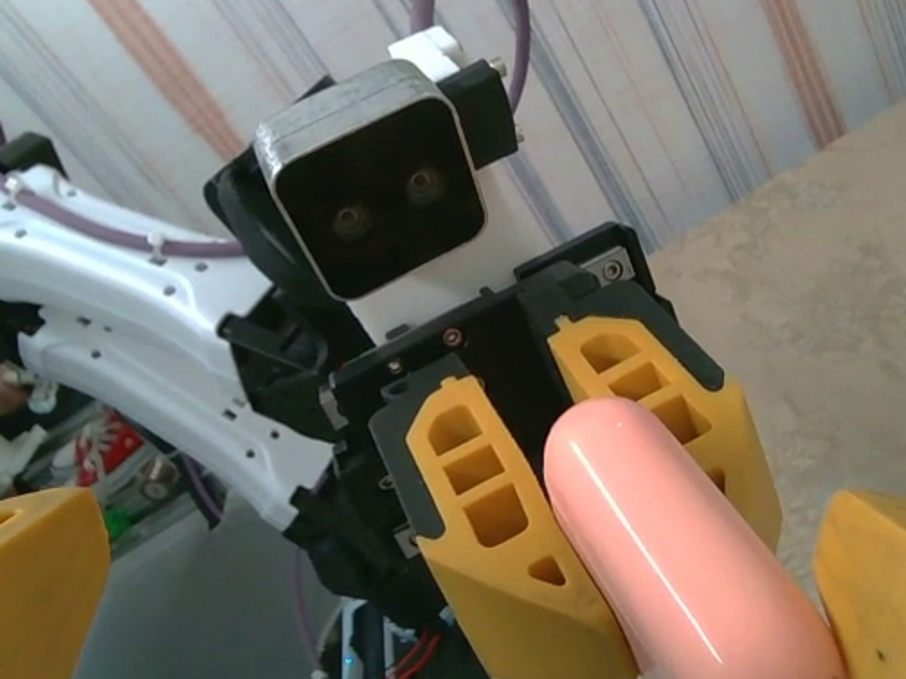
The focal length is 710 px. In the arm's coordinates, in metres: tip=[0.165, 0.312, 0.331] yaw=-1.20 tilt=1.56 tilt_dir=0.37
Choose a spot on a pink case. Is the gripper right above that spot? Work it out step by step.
Pink case: pixel (723, 631)
Going straight down, the gripper lands: below the image
Offset right in the image ≈ 0.025 m
Offset up in the image ≈ -0.008 m (as if seen from straight overhead; perspective puts the point's pixel above the landing spot)
Image right, in the arm's axes = (cos(yaw), sin(yaw)) = (cos(-1.20), sin(-1.20)) = (0.362, -0.932)
Image up, in the arm's axes = (-sin(yaw), cos(yaw)) = (0.932, 0.362)
Move = offset right * image right + offset up * image up = 0.025 * (0.362, -0.932) + (-0.008) * (0.932, 0.362) = (0.002, -0.026) m
Goal = tip + move = (0.165, 0.312) + (0.002, -0.026) = (0.167, 0.286) m
Length of the move = sqrt(0.002^2 + (-0.026)^2) = 0.026 m
Lined up (within 0.02 m)? 0.026 >= 0.02, so no
